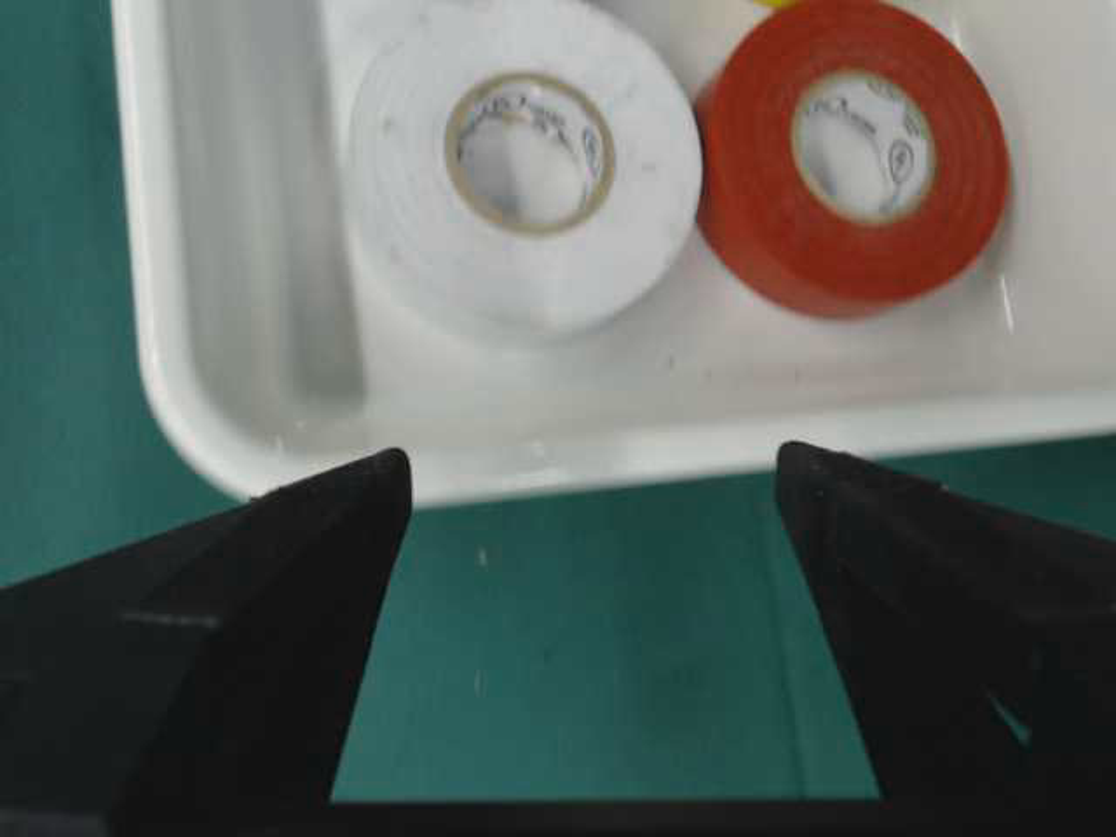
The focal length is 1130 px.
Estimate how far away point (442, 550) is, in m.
0.24
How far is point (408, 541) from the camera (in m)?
0.24
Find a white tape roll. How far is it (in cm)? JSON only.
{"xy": [525, 149], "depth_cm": 25.8}
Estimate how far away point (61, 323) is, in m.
0.24
